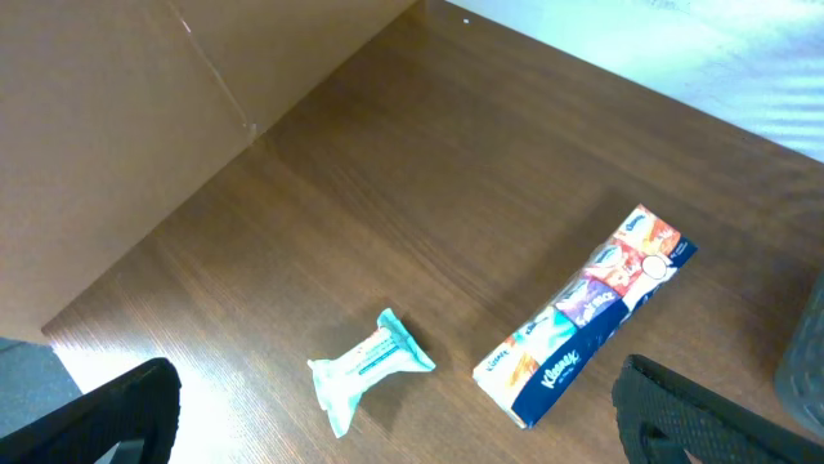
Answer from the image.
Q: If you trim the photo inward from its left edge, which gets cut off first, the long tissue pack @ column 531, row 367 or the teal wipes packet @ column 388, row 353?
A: the teal wipes packet
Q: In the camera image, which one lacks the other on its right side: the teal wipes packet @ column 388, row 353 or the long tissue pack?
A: the long tissue pack
